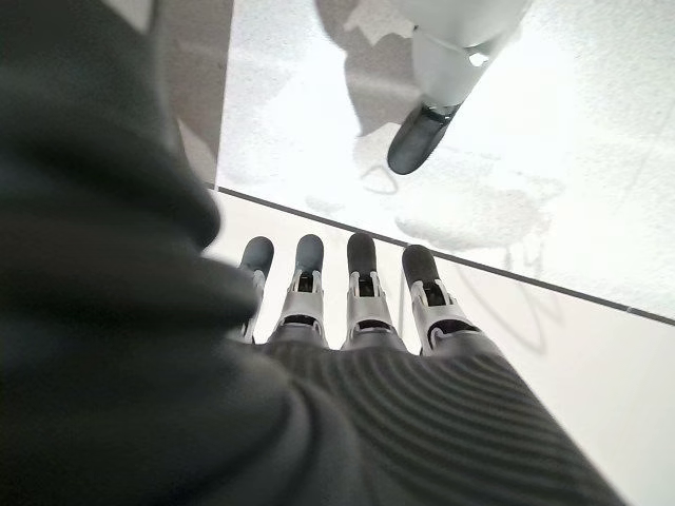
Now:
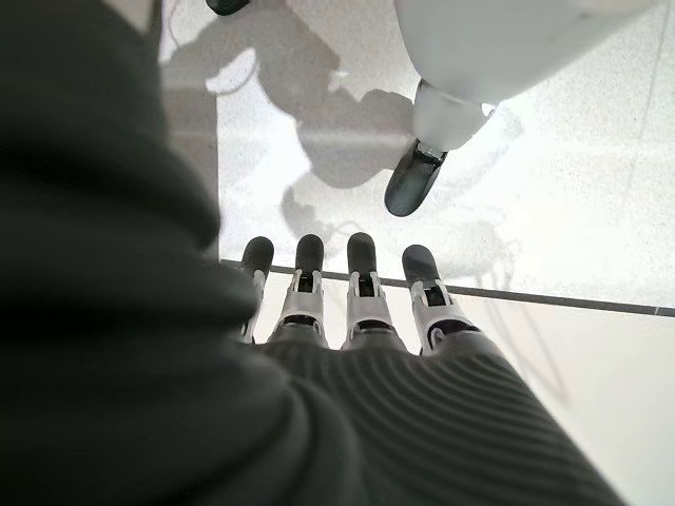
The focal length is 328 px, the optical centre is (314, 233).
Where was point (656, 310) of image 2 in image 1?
[628, 308]
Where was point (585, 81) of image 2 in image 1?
[620, 60]
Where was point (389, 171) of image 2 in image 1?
[396, 125]
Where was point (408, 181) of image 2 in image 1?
[413, 138]
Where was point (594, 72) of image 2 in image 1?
[631, 51]
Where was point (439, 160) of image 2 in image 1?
[446, 118]
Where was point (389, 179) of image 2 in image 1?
[395, 134]
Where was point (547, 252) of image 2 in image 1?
[533, 234]
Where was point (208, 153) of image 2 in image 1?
[217, 73]
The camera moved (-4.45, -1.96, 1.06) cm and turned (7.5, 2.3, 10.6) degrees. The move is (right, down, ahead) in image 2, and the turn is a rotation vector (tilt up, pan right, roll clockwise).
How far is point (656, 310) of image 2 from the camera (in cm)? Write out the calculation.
In image 1: (628, 308)
Lens distortion: too large to triangulate
Depth by eye ≈ 52.4 cm
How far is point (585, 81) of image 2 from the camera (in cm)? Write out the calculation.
In image 1: (620, 60)
Lens distortion: too large to triangulate
Depth by eye ≈ 49.0 cm
